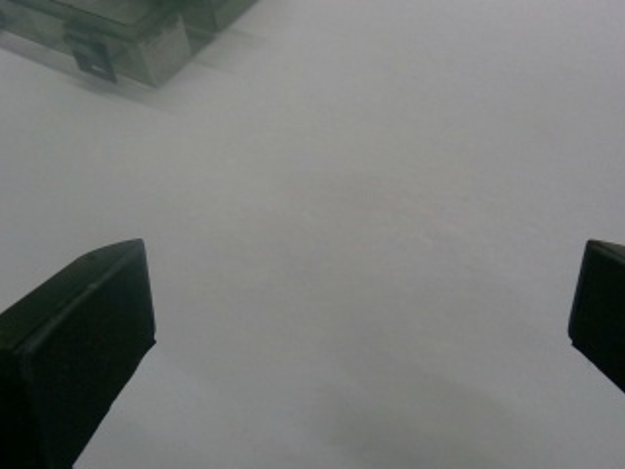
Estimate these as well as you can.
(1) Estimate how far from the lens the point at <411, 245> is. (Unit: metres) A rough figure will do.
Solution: 0.20 metres.
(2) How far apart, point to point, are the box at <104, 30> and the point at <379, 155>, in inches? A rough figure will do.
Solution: 6 inches.
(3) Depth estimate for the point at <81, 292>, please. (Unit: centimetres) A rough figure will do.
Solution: 7 centimetres.
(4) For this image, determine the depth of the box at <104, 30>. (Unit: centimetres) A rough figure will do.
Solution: 23 centimetres.
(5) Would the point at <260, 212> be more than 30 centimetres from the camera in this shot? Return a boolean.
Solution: False
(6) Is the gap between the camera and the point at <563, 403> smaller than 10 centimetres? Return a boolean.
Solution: False
